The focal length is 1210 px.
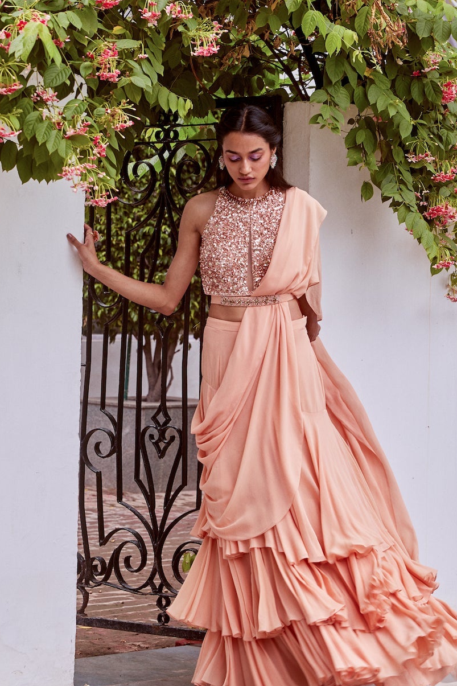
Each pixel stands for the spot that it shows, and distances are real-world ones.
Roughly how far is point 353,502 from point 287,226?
102cm

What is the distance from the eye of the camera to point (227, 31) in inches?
173

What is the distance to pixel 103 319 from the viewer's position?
10827 mm

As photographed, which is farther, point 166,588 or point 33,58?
point 166,588

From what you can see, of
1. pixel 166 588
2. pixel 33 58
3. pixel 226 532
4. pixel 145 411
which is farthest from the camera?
pixel 145 411

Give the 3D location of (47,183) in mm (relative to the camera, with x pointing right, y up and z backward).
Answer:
(-629, 556, -4180)

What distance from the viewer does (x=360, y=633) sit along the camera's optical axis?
163 inches

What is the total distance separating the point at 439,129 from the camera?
5.08 metres

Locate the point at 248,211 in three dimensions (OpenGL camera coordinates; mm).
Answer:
(75, 479, -4409)

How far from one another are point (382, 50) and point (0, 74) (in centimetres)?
190

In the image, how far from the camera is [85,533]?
579 centimetres

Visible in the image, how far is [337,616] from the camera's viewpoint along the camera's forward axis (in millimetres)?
4081

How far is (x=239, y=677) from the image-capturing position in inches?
169

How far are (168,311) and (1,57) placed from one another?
140cm

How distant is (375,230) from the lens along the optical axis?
5343 mm

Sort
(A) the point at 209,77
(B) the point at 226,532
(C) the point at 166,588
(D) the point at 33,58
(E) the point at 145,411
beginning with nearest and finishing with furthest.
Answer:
(D) the point at 33,58, (B) the point at 226,532, (A) the point at 209,77, (C) the point at 166,588, (E) the point at 145,411

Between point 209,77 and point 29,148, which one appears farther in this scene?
point 209,77

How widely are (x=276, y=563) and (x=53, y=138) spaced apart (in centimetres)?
165

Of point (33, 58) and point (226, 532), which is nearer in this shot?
point (33, 58)

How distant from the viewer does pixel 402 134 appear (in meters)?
4.89

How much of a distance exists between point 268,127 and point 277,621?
172cm

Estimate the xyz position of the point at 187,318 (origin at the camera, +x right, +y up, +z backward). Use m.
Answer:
(-0.18, 0.11, -5.38)

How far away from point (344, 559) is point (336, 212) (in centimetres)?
161
